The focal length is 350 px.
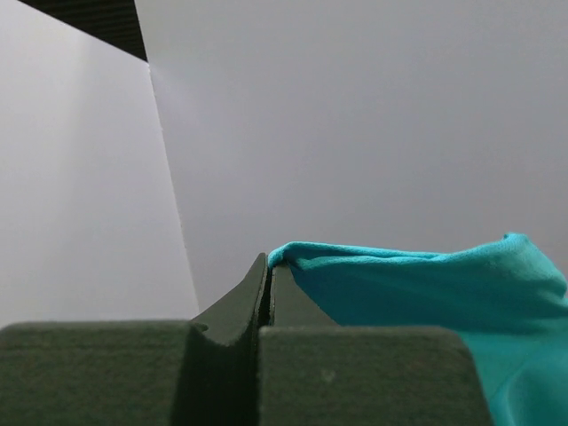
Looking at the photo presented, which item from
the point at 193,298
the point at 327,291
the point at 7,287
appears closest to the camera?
the point at 327,291

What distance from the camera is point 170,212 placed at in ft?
2.59

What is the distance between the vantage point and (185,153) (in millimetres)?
768

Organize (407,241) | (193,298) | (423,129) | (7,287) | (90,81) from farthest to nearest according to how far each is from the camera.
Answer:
(193,298), (407,241), (423,129), (90,81), (7,287)

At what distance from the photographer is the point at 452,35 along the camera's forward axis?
0.65 m

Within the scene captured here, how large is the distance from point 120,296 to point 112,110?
0.34 metres

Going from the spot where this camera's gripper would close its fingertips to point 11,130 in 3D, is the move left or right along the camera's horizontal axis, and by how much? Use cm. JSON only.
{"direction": "left", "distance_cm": 35.9}

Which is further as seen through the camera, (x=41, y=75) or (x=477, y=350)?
(x=41, y=75)

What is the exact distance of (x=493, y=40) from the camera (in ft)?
2.10

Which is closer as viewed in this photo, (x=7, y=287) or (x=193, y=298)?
(x=7, y=287)

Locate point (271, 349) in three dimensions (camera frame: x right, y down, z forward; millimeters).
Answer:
(-1, 12, 32)

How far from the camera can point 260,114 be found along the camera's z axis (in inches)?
28.76

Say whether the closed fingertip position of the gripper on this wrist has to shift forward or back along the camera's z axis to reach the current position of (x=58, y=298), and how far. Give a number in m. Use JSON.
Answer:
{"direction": "forward", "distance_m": 0.346}

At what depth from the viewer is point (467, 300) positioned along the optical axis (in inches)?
5.96

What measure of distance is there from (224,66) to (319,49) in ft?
0.65

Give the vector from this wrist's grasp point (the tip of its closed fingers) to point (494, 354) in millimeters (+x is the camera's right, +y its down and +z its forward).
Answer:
(105, 46, 13)

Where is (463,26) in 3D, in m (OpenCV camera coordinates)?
(0.331, -0.357, 0.642)

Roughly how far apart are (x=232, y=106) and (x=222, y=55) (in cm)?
10.4

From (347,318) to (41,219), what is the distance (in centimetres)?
49.9

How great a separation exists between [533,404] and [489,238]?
675 millimetres

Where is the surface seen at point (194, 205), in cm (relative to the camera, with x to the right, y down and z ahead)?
(-21.0, -2.7, 79.6)

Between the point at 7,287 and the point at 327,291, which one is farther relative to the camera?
the point at 7,287

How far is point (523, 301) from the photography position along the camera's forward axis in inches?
6.07

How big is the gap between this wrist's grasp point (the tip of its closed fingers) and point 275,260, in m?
0.02

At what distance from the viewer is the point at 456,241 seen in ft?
2.49

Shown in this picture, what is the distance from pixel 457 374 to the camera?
1.18 inches

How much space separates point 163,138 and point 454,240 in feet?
2.23
